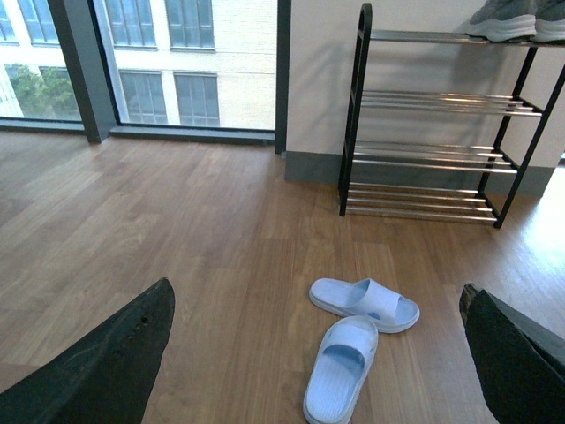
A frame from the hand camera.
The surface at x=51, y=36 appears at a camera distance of 167cm.
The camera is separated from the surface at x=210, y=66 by 169cm.
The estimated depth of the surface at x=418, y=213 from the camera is 105cm.
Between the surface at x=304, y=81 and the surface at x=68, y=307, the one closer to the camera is the surface at x=68, y=307.
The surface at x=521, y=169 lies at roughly 96cm from the camera.
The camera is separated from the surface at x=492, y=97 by 100cm.
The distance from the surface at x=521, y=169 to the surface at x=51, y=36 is 203cm.
